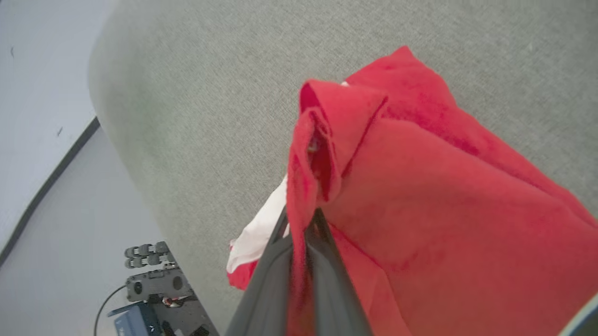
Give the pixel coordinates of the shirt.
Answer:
(421, 187)

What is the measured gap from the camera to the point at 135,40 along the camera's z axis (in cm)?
25.1

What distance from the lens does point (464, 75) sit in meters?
0.137

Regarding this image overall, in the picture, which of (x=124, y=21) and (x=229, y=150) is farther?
(x=124, y=21)

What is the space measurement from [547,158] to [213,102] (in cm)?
22.7

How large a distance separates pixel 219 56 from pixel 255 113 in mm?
69

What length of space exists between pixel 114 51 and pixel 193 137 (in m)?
0.174

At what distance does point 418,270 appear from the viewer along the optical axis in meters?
0.129

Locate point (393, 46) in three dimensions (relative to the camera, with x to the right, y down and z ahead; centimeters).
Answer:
(6.4, -8.2, 15.5)

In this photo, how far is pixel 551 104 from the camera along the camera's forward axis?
12.1cm

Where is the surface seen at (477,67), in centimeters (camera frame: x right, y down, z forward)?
(10.7, -6.1, 13.6)

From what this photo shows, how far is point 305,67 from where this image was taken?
0.174 meters

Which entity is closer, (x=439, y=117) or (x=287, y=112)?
(x=439, y=117)

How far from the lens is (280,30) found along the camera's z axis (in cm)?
18.7

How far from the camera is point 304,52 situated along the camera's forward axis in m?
0.176

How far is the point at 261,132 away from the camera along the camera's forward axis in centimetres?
17.9

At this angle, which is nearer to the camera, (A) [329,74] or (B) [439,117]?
(B) [439,117]
